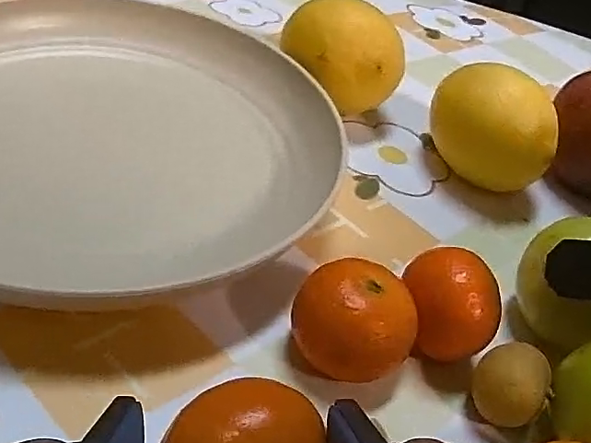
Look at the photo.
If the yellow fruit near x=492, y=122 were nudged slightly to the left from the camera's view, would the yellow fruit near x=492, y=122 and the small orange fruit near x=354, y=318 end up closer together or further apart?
closer together
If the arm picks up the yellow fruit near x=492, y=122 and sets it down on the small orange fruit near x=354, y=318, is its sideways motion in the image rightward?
no
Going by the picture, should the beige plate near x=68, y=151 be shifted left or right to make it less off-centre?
right
